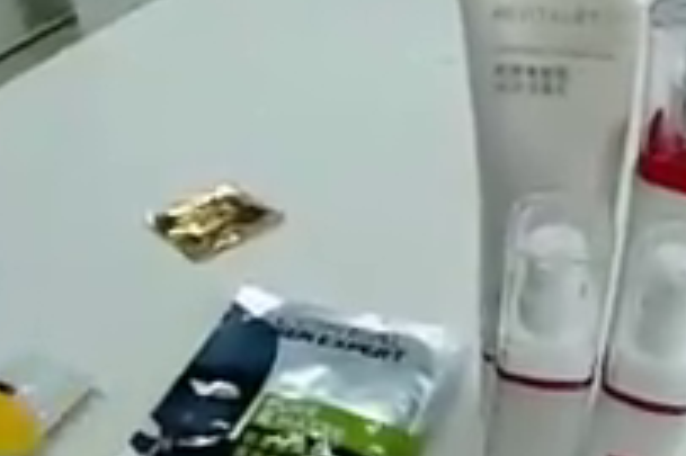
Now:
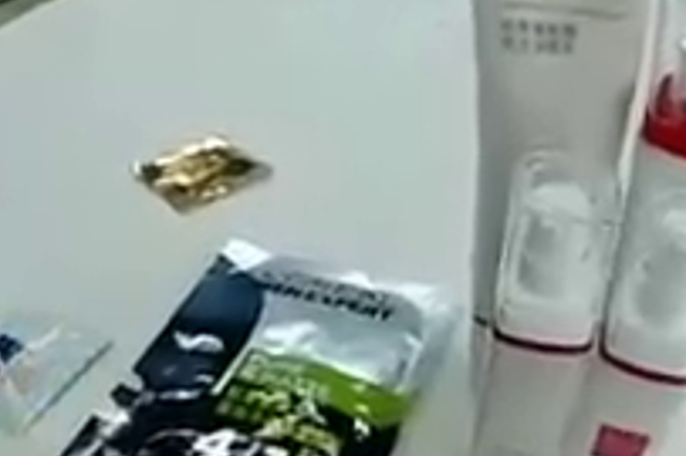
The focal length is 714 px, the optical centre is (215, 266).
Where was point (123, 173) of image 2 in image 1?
[136, 224]
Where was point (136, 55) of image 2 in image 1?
[146, 106]
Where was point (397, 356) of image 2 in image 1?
[408, 396]
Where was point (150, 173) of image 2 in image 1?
[163, 224]
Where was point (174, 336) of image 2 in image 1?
[190, 383]
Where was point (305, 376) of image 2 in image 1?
[320, 419]
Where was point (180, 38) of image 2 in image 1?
[189, 87]
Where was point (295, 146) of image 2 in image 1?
[304, 193]
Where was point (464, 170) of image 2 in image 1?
[471, 209]
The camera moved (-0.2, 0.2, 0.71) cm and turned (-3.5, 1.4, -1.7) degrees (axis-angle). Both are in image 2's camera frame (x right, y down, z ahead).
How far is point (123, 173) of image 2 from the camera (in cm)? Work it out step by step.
Same point in image 1: (136, 224)
Lens distortion: small
With the camera's turn undone = (136, 224) rotated by (3.5, -1.4, 1.7) degrees = (120, 177)
Parallax in y = 177 - 173 = 4 px, too small to triangulate
Depth ≈ 43.3 cm
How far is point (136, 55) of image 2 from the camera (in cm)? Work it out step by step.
Same point in image 1: (146, 106)
Lens distortion: too large to triangulate
Depth ≈ 59.9 cm
